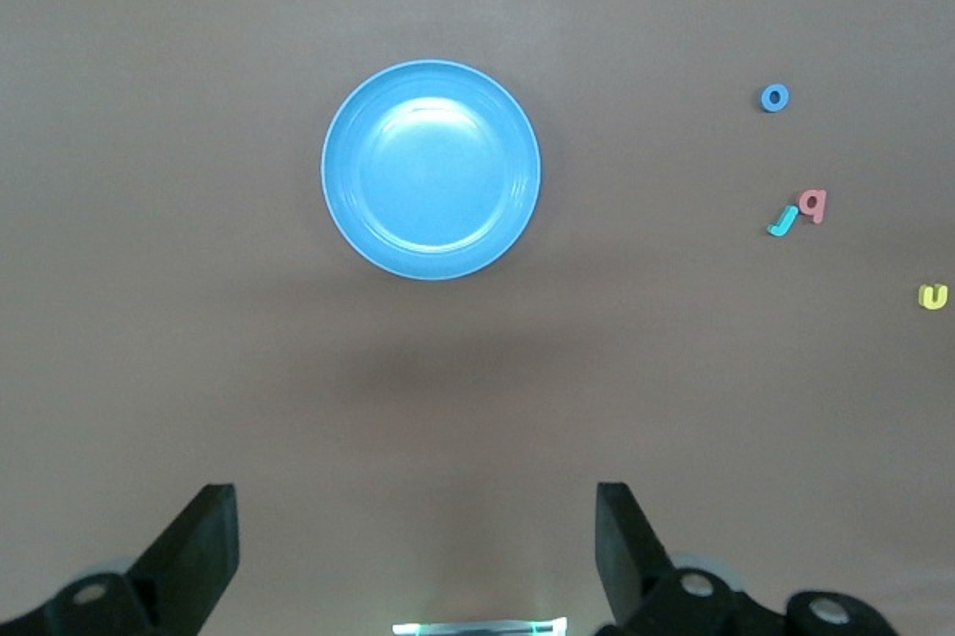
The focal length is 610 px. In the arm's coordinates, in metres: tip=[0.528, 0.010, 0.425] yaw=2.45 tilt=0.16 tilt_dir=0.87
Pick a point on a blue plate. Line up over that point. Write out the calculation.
Blue plate: pixel (429, 148)
Spot straight below the gripper: (446, 222)
Offset right in the image ≈ -0.014 m
Offset up in the image ≈ 0.069 m
Image right, in the arm's axes = (cos(yaw), sin(yaw)) = (cos(2.45), sin(2.45)) = (-0.770, 0.638)
Image up, in the arm's axes = (-sin(yaw), cos(yaw)) = (-0.638, -0.770)
Move = offset right × image right + offset up × image up = -0.014 × (-0.770, 0.638) + 0.069 × (-0.638, -0.770) = (-0.033, -0.062) m
Target = tip + move = (0.528, 0.010) + (-0.033, -0.062) = (0.495, -0.052) m
Distance to move = √((-0.033)² + (-0.062)²) = 0.070 m
Lined up to begin with (within 0.02 m)? 0.070 ≥ 0.02, so no
